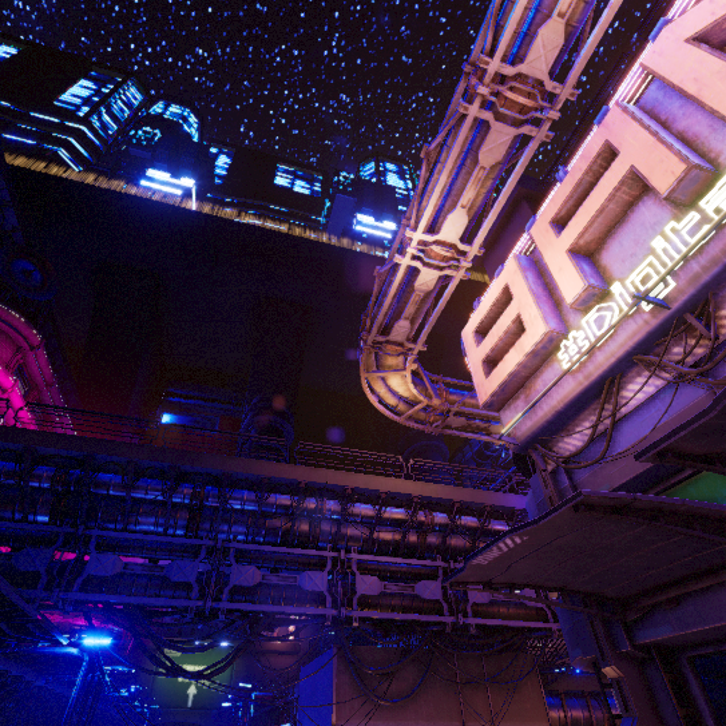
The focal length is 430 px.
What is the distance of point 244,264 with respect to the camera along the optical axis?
226ft

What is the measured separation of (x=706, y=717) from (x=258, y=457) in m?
49.8

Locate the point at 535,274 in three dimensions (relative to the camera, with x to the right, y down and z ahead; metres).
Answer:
(4.88, -2.48, 12.59)

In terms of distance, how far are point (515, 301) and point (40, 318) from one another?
3914cm

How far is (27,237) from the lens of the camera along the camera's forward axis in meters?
39.8

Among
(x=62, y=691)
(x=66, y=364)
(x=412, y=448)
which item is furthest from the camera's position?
(x=412, y=448)

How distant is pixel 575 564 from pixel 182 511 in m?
14.6

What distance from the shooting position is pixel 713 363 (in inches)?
313

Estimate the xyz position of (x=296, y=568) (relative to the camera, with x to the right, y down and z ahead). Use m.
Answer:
(-2.78, 8.51, 17.05)

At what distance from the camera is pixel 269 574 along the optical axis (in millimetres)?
16118

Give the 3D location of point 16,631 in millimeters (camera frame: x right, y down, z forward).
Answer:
(-8831, 6844, 10119)

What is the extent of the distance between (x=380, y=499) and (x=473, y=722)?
10.3 m

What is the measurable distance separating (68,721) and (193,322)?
226 feet

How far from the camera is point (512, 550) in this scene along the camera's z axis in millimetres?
6939

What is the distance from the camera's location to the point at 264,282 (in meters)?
70.0

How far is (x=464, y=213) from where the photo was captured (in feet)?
48.4

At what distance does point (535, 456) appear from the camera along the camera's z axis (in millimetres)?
12121

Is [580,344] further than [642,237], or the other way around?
[580,344]

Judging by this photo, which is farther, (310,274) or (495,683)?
(310,274)

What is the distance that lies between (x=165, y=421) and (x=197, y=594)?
58723mm

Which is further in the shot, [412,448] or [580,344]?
[412,448]

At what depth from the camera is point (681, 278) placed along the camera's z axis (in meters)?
8.49

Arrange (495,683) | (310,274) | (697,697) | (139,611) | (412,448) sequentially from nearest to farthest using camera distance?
1. (697,697)
2. (139,611)
3. (495,683)
4. (412,448)
5. (310,274)
